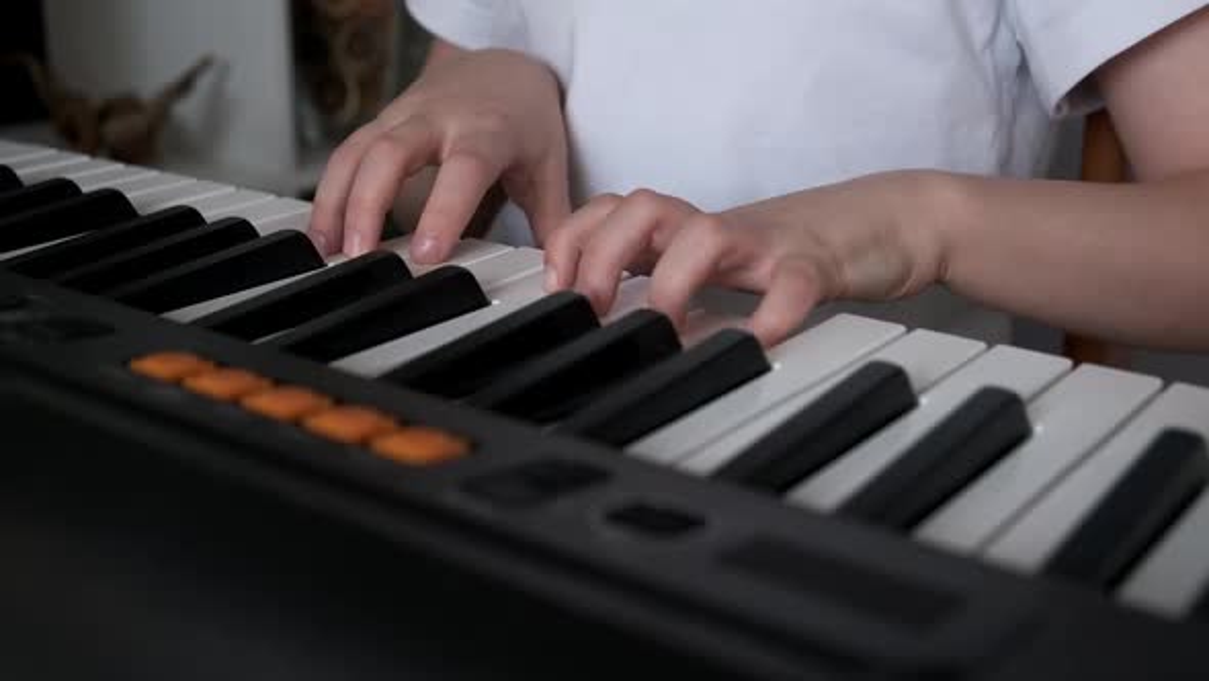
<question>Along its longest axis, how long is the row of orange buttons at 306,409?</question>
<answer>Around 3.1 inches.</answer>
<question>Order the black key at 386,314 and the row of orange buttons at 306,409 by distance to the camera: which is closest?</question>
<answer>The row of orange buttons.</answer>
